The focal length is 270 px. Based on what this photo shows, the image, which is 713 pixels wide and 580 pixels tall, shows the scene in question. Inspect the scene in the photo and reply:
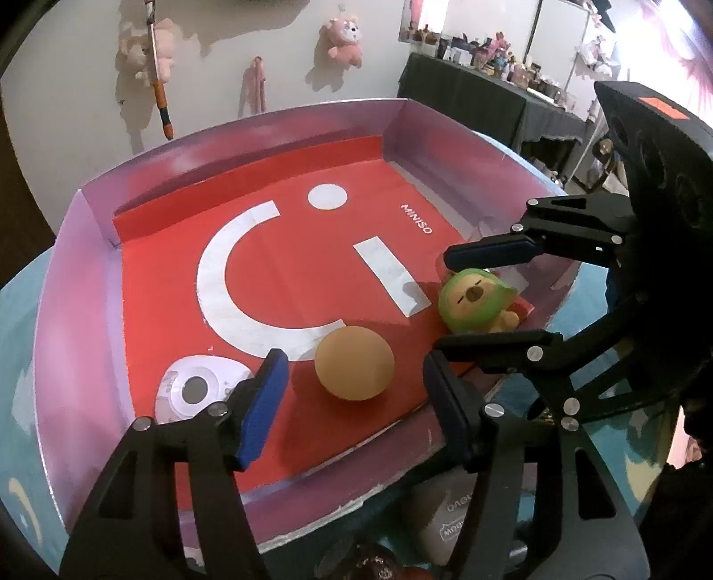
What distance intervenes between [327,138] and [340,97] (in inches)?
44.38

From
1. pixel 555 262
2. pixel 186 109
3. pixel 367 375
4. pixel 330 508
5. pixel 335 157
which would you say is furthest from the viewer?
pixel 186 109

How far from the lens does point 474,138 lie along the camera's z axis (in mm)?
196

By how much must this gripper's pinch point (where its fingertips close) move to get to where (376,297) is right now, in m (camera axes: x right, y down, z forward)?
(0.014, -0.027, 0.039)

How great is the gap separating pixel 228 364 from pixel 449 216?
20.4cm

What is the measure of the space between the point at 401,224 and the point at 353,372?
129 mm

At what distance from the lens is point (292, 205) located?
0.691ft

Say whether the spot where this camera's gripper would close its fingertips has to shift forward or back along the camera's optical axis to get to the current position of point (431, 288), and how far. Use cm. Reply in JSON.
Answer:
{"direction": "forward", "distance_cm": 4.6}

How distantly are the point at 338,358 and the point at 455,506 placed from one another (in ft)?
0.298

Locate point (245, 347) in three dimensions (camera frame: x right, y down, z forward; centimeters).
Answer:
(-6.0, 3.4, 14.0)

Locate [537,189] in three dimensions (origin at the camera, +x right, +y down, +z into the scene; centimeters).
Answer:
(13.9, -7.2, 16.6)

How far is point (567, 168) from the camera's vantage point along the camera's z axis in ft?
4.931

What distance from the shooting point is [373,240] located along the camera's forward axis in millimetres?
197

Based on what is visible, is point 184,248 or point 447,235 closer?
point 184,248

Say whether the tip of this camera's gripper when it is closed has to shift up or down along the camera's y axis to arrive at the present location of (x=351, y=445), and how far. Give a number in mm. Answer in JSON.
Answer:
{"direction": "down", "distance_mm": 41}

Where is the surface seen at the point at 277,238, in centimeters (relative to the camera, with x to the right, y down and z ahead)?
(-5.4, -3.3, 19.0)

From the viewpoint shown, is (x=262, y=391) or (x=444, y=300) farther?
(x=444, y=300)

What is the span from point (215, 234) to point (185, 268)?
35 mm

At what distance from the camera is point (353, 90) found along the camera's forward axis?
107.5 centimetres

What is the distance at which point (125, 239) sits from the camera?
165 millimetres

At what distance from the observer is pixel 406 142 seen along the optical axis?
26.2cm

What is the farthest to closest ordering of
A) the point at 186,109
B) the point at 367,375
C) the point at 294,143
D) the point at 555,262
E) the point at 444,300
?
the point at 186,109 > the point at 294,143 > the point at 555,262 > the point at 444,300 > the point at 367,375

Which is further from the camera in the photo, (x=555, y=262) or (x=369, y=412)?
(x=555, y=262)

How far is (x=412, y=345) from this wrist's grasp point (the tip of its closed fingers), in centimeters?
4.0

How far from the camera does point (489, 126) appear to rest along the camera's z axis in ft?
2.949

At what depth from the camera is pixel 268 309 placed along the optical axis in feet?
0.513

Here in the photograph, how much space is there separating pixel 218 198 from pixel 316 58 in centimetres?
109.4
